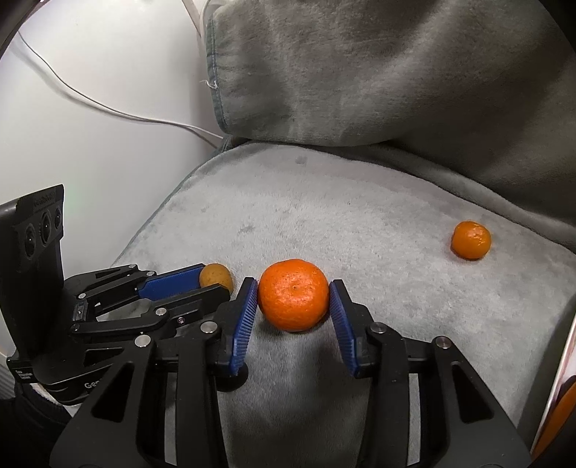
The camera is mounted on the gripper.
[request] Estimate the distance between the camera and the small orange at pixel (x=471, y=240).
(1) 1.5 inches
(2) 2.1 inches
(3) 4.1 inches
(4) 2.9 inches
[reply] (3) 4.1 inches
[request] Can you tell me whether the spot at pixel (x=190, y=183) or the spot at pixel (x=263, y=323) is closer to the camera?
(1) the spot at pixel (x=263, y=323)
(2) the spot at pixel (x=190, y=183)
[reply] (1) the spot at pixel (x=263, y=323)
[request] What depth would a depth sensor at the camera report for the spot at pixel (x=406, y=332)?
(1) 0.7 inches
(2) 1.3 inches
(3) 4.1 inches
(4) 2.3 inches
[reply] (3) 4.1 inches
[request] The spot at pixel (x=428, y=126) is how far from the camera?
(1) 5.1 inches
(2) 2.5 inches
(3) 10.1 inches
[reply] (1) 5.1 inches
